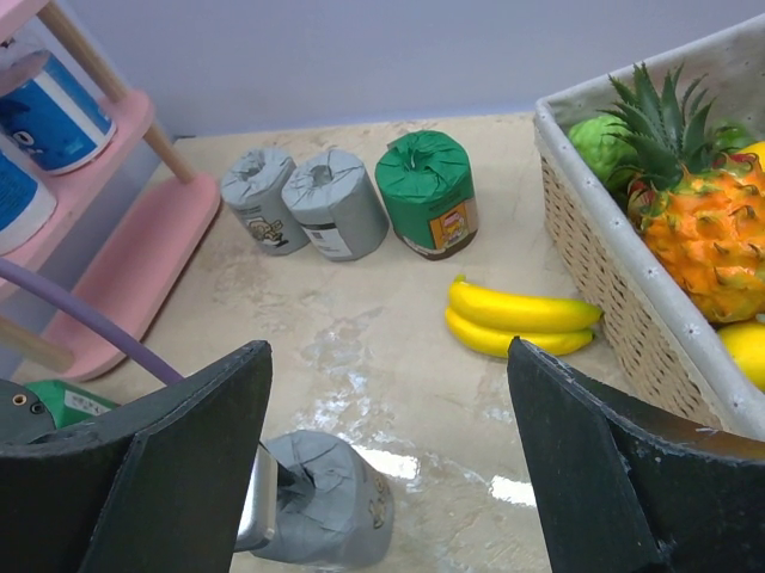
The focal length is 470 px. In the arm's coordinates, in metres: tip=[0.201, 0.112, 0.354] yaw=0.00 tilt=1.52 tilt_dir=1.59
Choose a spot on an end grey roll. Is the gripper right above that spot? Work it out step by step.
End grey roll: at (338, 528)
Going straight down, the gripper lands at: (505, 537)
Offset right in the picture ≈ -0.111 m
Offset up in the picture ≈ -0.006 m
Picture right, in the arm's axes = (cos(yaw), sin(yaw)) = (cos(0.00), sin(0.00)) = (1.000, 0.000)
Picture up, in the arm's axes = (-sin(yaw), cos(yaw)) = (0.000, 1.000)
Move = offset right × picture right + offset up × picture up = -0.111 × (1.000, 0.000) + (-0.006) × (0.000, 1.000) = (-0.111, -0.006) m
Target = tip + move = (0.201, 0.112) + (-0.111, -0.006) = (0.090, 0.106) m
Length of the move = √((-0.111)² + (-0.006)²) = 0.111 m
Lined up (within 0.02 m)? 0.111 ≥ 0.02, so no
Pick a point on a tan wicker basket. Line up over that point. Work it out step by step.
Tan wicker basket: at (681, 370)
Going straight down, the gripper lands at: (505, 537)
Offset right in the picture ≈ 0.148 m
Offset up in the picture ≈ 0.079 m
Picture right, in the arm's axes = (cos(yaw), sin(yaw)) = (cos(0.00), sin(0.00)) = (1.000, 0.000)
Picture up, in the arm's axes = (-sin(yaw), cos(yaw)) = (0.000, 1.000)
Move = offset right × picture right + offset up × picture up = 0.148 × (1.000, 0.000) + 0.079 × (0.000, 1.000) = (0.148, 0.079) m
Target = tip + move = (0.201, 0.112) + (0.148, 0.079) = (0.349, 0.191) m
Length of the move = √(0.148² + 0.079²) = 0.168 m
Lined up already (within 0.02 m)? 0.168 ≥ 0.02, so no
